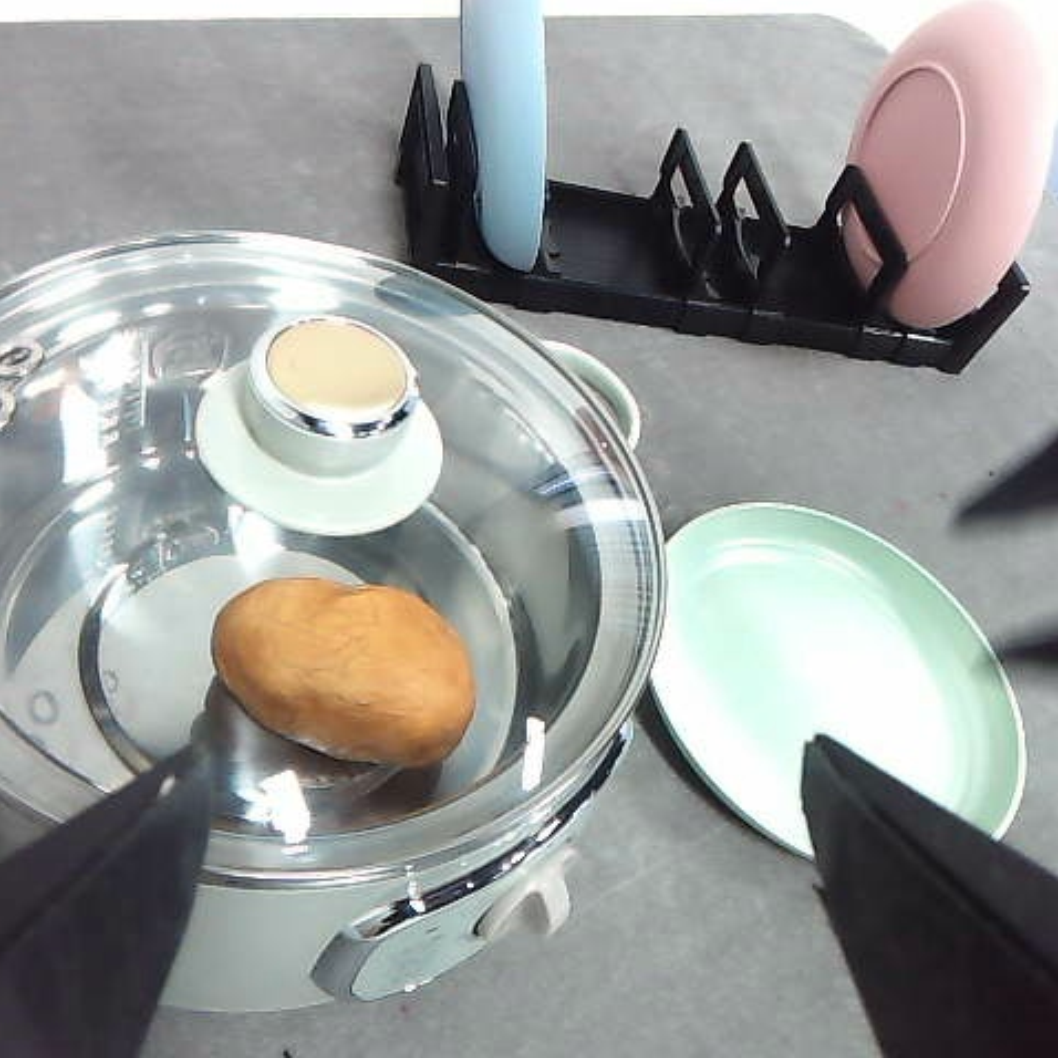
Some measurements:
- To tow the potato toward the nearer side edge of the picture, do you pull it left?
a: yes
b: no
- a: yes
- When resizing the outline of the potato to match the lid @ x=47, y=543, would a scale factor above 1 be an error?
a: yes
b: no
- b: no
- If the lid were laid flat and centered on top of the potato, would it overhang the edges?
a: no
b: yes
- b: yes
- Would the potato get closer to the centre if the camera's view shifted right?
a: yes
b: no
- b: no
- If a banner gradually covered the image from the bottom up, which of the potato or the curved side handle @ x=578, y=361 would be hidden first?
a: the potato
b: the curved side handle
- a: the potato
- In a y-up frame laid over the photo, is the y component of the offset vector from the curved side handle toward the lid negative or positive?
a: negative
b: positive
- a: negative
